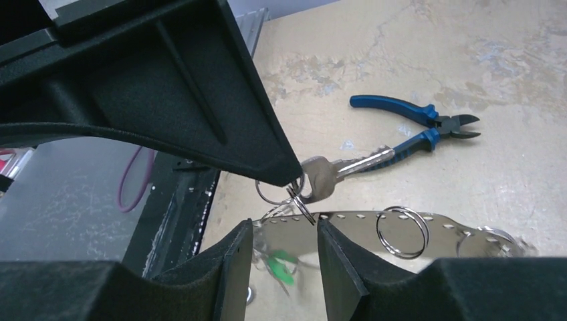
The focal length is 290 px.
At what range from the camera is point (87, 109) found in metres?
0.10

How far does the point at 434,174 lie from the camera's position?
304 millimetres

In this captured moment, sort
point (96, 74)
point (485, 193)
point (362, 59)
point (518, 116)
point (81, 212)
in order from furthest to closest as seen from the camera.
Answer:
point (81, 212), point (362, 59), point (518, 116), point (485, 193), point (96, 74)

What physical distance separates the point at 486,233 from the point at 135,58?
286 mm

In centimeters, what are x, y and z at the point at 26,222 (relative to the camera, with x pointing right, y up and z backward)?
(-46.4, -10.2, -50.7)

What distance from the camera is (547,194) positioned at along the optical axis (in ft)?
0.85

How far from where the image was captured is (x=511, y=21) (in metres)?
0.38

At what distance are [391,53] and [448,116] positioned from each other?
0.15m

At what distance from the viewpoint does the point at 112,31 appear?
0.09m

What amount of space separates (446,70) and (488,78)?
0.05 metres

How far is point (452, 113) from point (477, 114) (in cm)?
2.5

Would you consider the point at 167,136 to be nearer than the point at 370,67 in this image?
Yes

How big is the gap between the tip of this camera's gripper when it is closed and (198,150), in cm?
5.7

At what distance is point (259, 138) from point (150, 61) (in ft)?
0.16

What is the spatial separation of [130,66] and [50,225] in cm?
52.6

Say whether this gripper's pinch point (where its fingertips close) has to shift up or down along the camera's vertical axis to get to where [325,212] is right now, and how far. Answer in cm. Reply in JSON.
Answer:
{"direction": "down", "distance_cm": 2.5}

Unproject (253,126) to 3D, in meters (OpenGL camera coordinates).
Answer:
(-0.015, 0.015, -0.119)

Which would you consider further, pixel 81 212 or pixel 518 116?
pixel 81 212

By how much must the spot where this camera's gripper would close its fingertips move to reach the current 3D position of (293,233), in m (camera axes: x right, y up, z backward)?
(0.007, -0.050, -0.177)

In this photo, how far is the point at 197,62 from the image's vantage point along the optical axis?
0.11 metres

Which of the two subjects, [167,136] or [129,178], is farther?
[129,178]

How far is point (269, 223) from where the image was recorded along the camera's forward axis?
339 mm

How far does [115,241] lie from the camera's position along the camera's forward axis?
40.6cm

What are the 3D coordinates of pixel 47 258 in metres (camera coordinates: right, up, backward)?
(-0.369, -0.143, -0.438)

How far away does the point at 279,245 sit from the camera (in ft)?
1.07

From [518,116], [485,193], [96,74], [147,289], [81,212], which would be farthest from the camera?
[81,212]

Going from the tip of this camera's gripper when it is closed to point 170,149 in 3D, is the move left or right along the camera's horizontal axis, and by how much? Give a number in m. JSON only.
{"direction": "left", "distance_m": 0.042}
